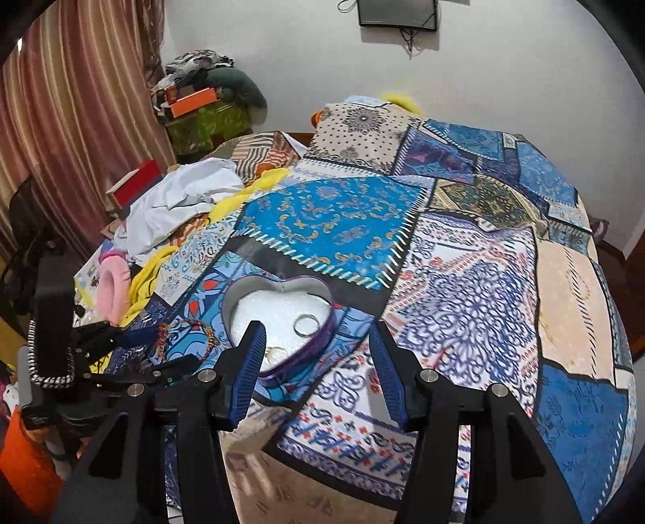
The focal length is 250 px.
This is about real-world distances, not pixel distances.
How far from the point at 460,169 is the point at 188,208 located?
74.2 centimetres

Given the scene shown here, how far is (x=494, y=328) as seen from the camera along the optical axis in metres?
0.154

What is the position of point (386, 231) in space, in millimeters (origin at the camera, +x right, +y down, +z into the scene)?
(86, -41, 285)

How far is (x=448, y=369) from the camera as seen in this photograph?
147 mm

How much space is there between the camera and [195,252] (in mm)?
338

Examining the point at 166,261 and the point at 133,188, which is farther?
the point at 133,188

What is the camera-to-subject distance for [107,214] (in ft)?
3.900

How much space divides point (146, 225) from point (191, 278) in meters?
0.478

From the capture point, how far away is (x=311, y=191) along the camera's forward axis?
1.141 ft

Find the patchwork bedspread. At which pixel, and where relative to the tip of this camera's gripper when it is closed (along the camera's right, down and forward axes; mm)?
(464, 282), offset (134, -22, 66)

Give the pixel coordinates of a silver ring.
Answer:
(305, 325)

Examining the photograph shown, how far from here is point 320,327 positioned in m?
0.199

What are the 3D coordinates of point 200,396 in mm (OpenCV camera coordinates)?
(-36, 41, 66)

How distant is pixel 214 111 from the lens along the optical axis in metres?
1.216

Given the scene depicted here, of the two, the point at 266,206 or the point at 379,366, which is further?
the point at 266,206

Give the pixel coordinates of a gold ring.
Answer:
[275, 353]

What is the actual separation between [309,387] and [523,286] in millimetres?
212

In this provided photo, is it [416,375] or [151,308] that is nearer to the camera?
[416,375]

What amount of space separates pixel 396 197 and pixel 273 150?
0.735 metres

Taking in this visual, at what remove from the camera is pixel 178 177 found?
2.476 feet
